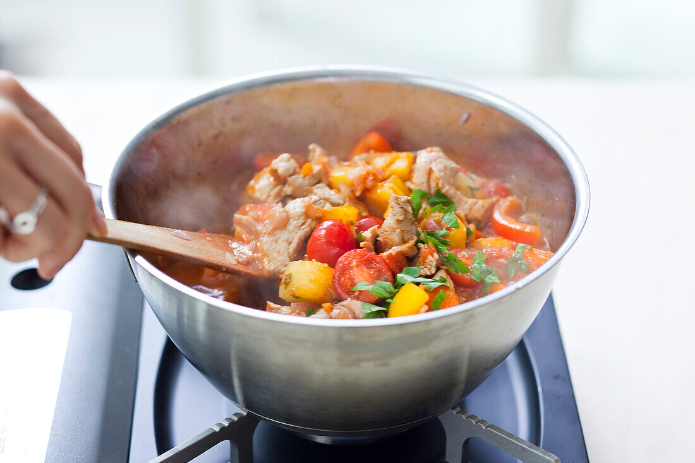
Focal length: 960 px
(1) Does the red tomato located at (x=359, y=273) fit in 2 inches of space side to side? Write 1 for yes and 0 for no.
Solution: 1
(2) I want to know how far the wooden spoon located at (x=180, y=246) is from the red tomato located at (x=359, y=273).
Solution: 3.5 inches.
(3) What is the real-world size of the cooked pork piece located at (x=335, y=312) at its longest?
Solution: 1.8 inches.
